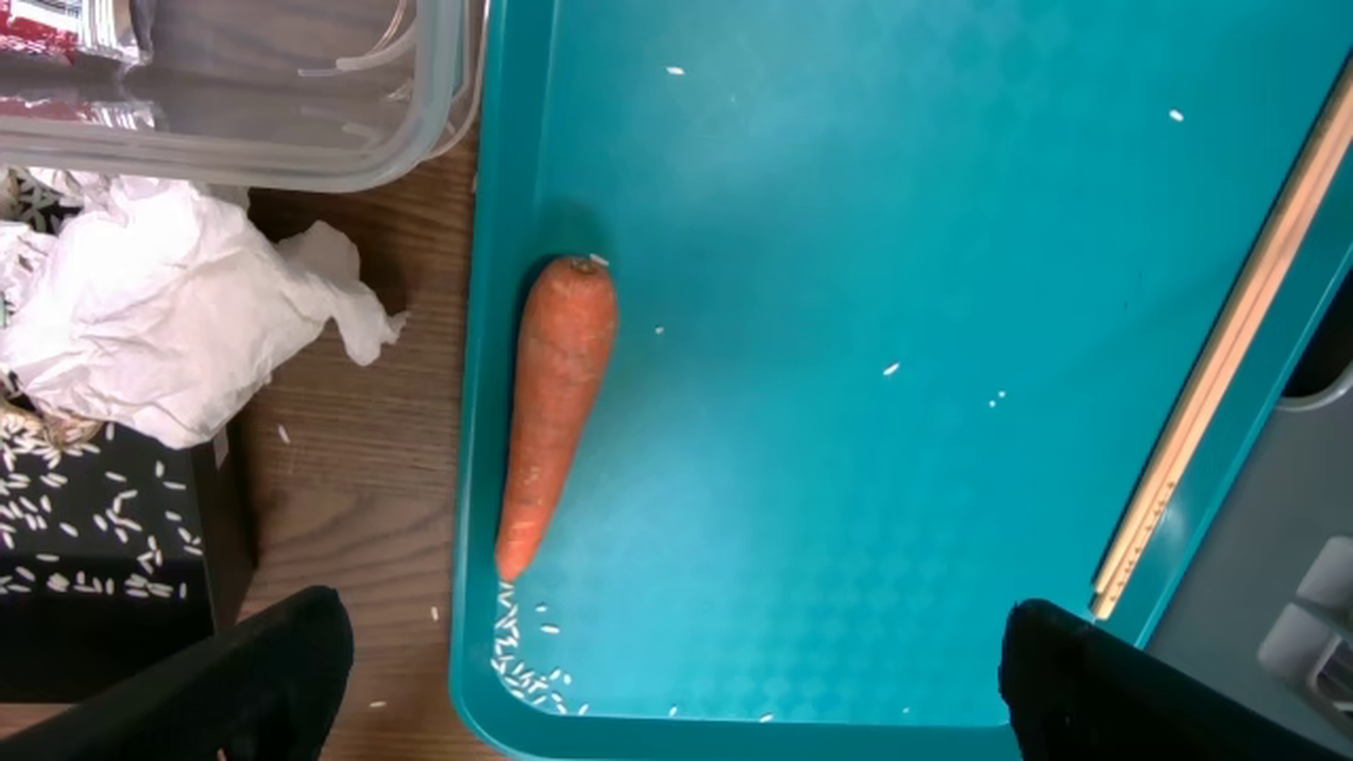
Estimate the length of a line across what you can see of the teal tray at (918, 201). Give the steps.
Physical size ≈ 27.3 cm
Opposite edges: (465, 377), (1181, 380)
Size in pixels = √((1181 − 465)² + (380 − 377)²) = 716 px
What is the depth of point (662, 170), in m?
0.22
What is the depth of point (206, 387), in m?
0.18
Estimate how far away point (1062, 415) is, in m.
0.27
